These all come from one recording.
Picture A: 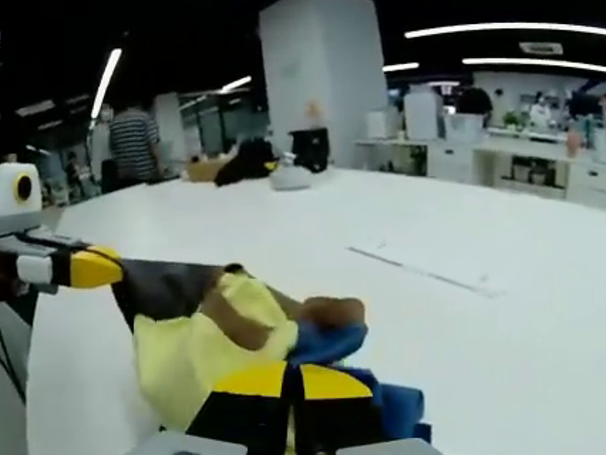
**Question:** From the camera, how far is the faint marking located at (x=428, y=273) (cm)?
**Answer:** 44.5

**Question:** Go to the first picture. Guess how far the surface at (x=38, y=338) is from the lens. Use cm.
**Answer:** 31.4

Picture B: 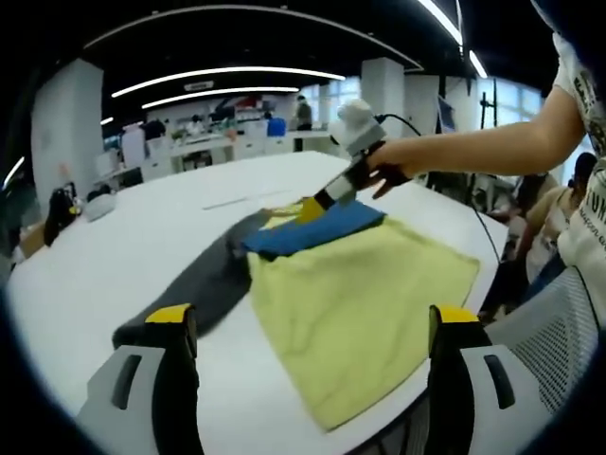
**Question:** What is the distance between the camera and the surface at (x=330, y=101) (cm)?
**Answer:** 502.4

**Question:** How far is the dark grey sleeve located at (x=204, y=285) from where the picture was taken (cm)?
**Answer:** 25.8

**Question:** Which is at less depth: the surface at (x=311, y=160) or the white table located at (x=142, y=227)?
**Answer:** white table located at (x=142, y=227)

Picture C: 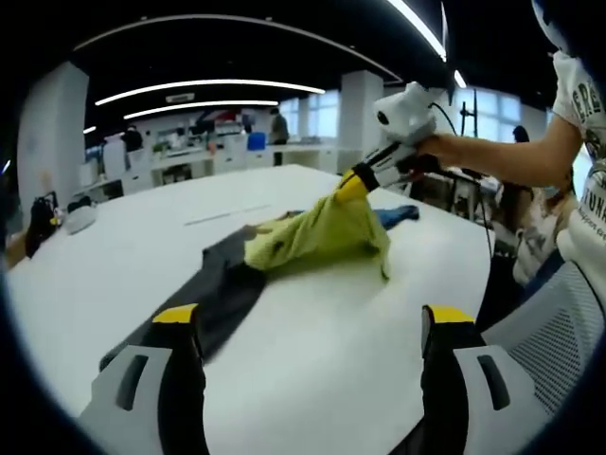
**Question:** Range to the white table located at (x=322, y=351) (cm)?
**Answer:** 18.7

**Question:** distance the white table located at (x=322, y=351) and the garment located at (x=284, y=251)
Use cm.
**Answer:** 16.3

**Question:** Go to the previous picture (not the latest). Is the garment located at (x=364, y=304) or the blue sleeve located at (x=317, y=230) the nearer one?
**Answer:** garment

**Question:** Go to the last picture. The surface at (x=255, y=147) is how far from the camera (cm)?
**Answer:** 272.4

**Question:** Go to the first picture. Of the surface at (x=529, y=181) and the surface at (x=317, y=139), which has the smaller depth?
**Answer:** surface at (x=317, y=139)

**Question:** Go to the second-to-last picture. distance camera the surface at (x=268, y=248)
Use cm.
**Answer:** 33.8

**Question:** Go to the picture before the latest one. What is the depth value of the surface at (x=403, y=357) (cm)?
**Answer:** 16.7

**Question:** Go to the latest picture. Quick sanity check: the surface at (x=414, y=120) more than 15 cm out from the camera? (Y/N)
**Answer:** Y

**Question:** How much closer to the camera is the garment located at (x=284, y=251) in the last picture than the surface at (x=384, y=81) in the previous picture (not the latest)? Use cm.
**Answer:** 295.1

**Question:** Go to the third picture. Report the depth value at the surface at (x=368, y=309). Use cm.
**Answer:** 24.3

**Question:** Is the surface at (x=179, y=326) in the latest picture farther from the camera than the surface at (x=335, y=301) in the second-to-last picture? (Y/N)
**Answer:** N

